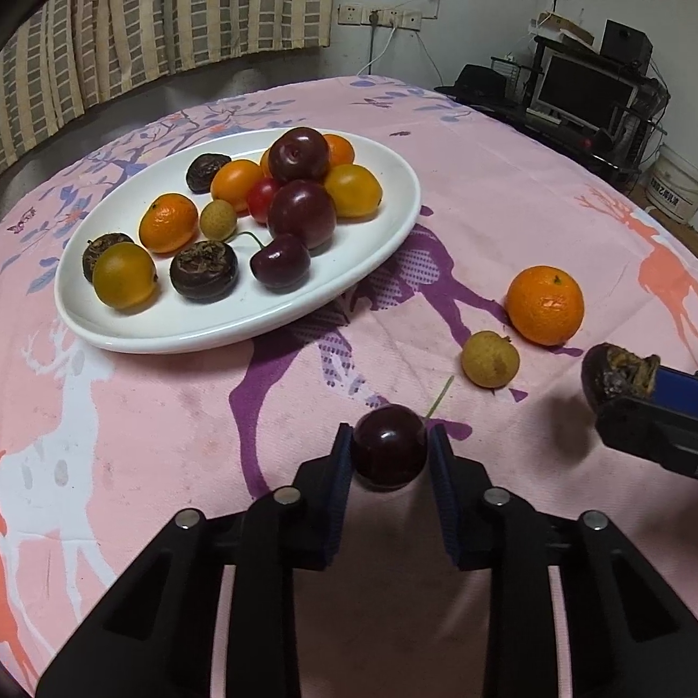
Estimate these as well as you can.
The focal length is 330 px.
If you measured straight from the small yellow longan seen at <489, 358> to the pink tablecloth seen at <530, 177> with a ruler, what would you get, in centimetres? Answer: 27.0 cm
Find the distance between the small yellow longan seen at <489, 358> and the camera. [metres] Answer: 0.134 m
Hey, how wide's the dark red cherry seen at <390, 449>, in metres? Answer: 0.025 m
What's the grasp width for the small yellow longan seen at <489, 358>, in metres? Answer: 0.026 m
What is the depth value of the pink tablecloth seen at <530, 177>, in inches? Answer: 11.6 in
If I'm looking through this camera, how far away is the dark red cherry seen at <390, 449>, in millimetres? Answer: 105 mm
